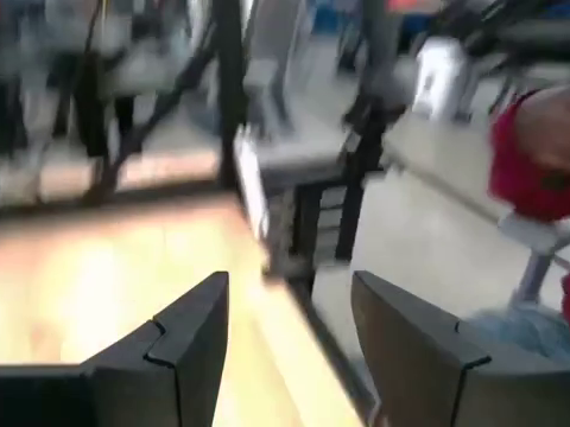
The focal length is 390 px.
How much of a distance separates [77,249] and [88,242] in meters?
0.018

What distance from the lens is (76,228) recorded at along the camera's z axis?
1.718 ft

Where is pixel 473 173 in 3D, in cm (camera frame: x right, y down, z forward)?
(132.6, -28.2, 283.7)

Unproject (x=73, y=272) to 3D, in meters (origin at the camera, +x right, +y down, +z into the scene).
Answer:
(-0.255, 0.071, 0.441)

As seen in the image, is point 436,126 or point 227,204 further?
point 436,126

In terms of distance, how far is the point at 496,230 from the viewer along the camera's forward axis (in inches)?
85.78

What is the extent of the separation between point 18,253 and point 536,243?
0.819 m

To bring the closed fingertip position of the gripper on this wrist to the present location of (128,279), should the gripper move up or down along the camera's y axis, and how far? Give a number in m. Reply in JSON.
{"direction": "down", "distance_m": 0.057}

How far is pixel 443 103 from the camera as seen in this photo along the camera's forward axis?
384.3 cm

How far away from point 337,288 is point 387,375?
1643 millimetres

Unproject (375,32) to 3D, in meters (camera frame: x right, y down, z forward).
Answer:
(0.137, -0.277, 0.602)

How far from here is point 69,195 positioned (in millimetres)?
557

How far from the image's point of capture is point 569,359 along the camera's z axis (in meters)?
0.575

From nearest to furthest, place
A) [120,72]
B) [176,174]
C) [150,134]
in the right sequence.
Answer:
[150,134] → [176,174] → [120,72]

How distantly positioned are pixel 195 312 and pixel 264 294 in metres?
0.355

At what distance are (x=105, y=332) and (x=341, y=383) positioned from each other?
0.230 m

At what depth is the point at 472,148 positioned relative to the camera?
3300mm

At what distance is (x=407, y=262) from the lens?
6.180 feet

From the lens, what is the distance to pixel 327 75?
4967 millimetres

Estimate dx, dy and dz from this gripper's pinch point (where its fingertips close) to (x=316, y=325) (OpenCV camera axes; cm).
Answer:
(3.0, 9.3, 27.9)

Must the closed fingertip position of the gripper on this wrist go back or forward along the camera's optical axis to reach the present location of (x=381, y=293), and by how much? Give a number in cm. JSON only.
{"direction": "back", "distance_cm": 1.9}

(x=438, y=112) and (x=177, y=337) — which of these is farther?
(x=438, y=112)

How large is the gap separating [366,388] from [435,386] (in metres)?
0.289

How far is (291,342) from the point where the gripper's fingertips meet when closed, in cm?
27.8

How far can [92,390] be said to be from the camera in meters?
0.035

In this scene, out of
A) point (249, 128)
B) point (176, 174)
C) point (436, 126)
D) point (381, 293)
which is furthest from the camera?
point (436, 126)

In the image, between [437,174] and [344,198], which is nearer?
[344,198]
